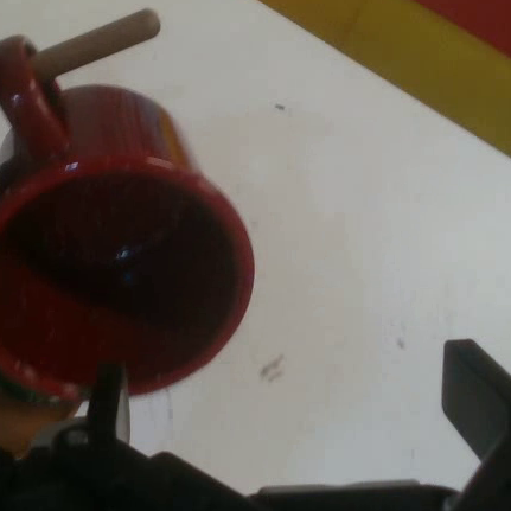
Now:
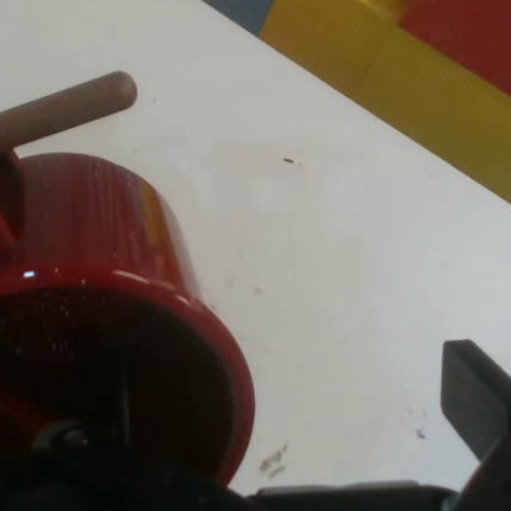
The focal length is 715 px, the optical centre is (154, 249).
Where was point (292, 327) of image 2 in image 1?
[287, 255]
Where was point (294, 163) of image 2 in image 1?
[285, 109]
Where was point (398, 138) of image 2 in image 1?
[381, 84]
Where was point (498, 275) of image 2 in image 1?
[471, 206]
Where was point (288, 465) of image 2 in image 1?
[285, 371]
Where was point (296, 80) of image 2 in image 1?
[286, 33]
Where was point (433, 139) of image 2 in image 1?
[415, 90]
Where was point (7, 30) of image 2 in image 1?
out of view
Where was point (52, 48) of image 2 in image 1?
[60, 7]
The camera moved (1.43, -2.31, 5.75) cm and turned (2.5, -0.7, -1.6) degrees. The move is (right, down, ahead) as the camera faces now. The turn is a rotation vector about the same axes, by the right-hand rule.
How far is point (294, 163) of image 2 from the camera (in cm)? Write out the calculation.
Same point in image 1: (285, 109)
Lens distortion: small
Corrected for the turn = (285, 109) rotated by (-2.5, 0.7, 1.6) degrees = (296, 145)
Shift in y = 145 - 163 = -18 px
Pixels from centre = 145 - 249 = -104 px
Depth = (focal length × move down - pixels from centre × move ahead) / shift = (715 × (-2.31) - (-104) × 5.75) / (-18) = (-1651.65 - (-598)) / (-18) = -1053.65 / (-18) = 58.5 cm
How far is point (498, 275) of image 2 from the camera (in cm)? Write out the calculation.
Same point in image 1: (471, 206)
Lens distortion: small
Corrected for the turn = (471, 206) rotated by (-2.5, 0.7, 1.6) degrees = (482, 246)
Shift in y = 246 - 275 = -29 px
Pixels from centre = 246 - 249 = -3 px
Depth = (focal length × move down - pixels from centre × move ahead) / shift = (715 × (-2.31) - (-3) × 5.75) / (-29) = (-1651.65 - (-17.25)) / (-29) = -1634.4 / (-29) = 56.4 cm
